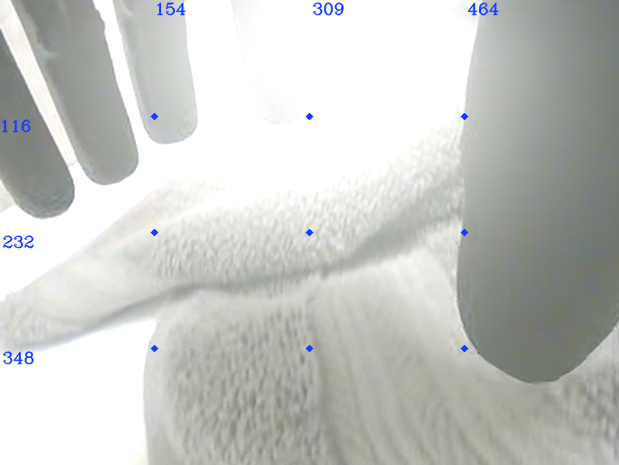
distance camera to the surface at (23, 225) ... 541mm.
